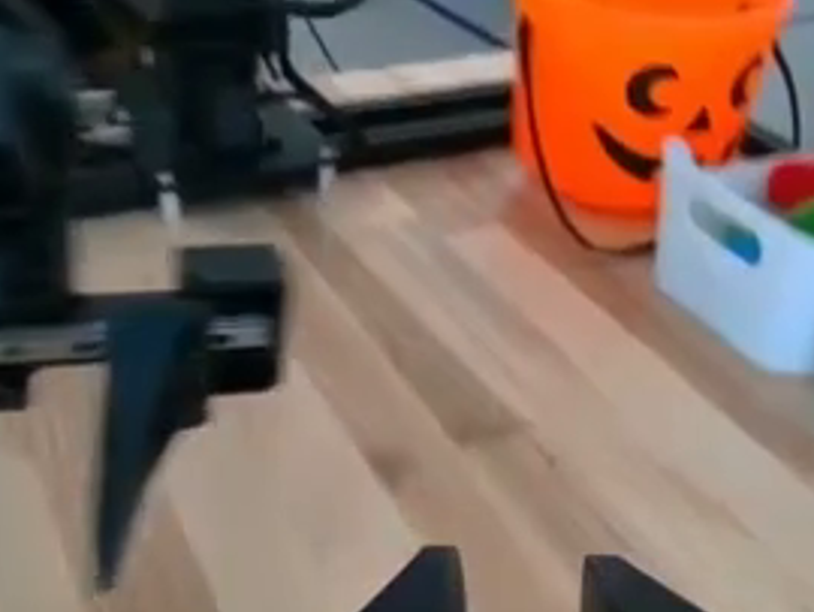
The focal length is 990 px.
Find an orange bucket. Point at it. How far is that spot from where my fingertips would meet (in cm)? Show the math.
Where the fingertips would meet: pixel (528, 589), depth ~ 10.9 cm
Orange bucket: pixel (607, 10), depth ~ 55.3 cm
Forward = object depth - fingertip depth = 55.3 - 10.9 = 44.4 cm
Right of the fingertips ~ 8.8 cm
Down from the fingertips ~ -25.1 cm
Straight-line distance = sqrt(forward**2 + right**2 + down**2) = sqrt(44.4**2 + 8.8**2 + (-25.1)**2) = 51.8 cm
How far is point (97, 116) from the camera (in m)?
0.677
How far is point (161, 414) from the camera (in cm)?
28.0
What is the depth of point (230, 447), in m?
0.447
